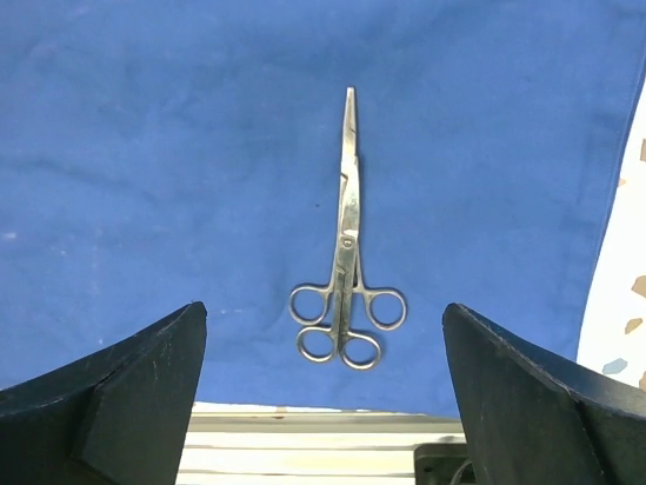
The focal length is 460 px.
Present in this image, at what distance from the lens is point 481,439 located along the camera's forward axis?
11.0 centimetres

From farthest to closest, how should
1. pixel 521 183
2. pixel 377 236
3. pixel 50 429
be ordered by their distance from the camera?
pixel 377 236 > pixel 521 183 > pixel 50 429

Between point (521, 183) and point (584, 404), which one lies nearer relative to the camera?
point (584, 404)

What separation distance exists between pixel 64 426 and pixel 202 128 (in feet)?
0.62

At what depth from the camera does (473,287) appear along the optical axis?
0.26m

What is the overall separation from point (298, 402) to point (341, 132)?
18.5 centimetres

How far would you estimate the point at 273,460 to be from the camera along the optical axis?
1.159 feet

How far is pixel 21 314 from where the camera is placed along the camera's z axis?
314 millimetres

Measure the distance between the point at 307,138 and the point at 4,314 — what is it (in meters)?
0.25

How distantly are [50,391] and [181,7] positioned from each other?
188mm

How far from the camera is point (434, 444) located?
32.5 centimetres

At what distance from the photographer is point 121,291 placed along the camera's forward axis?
294 millimetres

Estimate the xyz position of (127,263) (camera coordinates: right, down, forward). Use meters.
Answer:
(-0.119, 0.013, 0.283)

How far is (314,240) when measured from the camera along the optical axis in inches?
10.24

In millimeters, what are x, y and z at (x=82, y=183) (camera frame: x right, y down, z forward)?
(-135, -33, 261)

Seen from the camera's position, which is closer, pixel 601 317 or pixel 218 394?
pixel 601 317

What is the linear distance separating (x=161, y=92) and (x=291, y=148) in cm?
6.9

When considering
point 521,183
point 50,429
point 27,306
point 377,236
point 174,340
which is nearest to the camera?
point 50,429

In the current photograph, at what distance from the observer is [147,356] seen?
0.326 ft

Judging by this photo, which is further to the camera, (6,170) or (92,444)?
(6,170)

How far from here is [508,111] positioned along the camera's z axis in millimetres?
215

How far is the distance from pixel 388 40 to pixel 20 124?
0.643 ft

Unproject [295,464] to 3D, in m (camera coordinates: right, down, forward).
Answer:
(-0.021, 0.172, 0.352)
